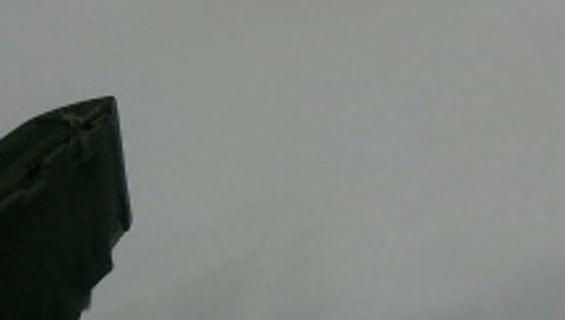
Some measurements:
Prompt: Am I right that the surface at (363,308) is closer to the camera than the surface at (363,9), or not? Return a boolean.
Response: true

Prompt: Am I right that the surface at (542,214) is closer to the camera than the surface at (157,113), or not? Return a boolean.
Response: true

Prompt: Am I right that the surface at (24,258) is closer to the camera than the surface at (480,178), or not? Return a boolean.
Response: true

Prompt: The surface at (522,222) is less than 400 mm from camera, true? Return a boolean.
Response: true

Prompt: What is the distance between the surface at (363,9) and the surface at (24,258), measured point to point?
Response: 267 mm

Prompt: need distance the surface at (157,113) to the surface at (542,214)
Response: 161 mm

